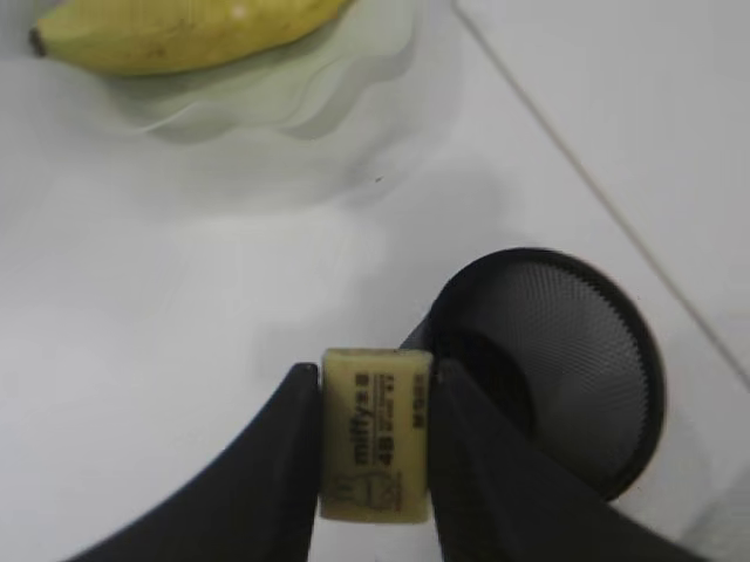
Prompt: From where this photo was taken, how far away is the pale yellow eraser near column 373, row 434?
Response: Close to 111 mm.

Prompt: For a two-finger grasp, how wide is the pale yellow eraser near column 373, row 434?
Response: About 20 mm.

